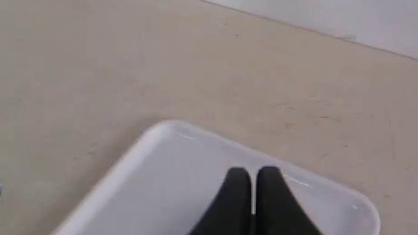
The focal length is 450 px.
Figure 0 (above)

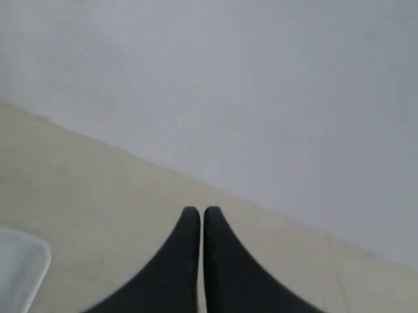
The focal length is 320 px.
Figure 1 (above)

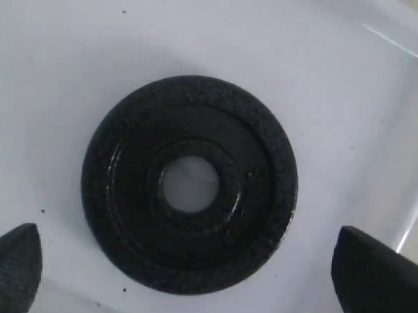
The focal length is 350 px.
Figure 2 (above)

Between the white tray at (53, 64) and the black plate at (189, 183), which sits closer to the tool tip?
the black plate
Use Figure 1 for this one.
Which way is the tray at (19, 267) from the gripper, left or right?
left
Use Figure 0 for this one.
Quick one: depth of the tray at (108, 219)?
roughly 0.433 m
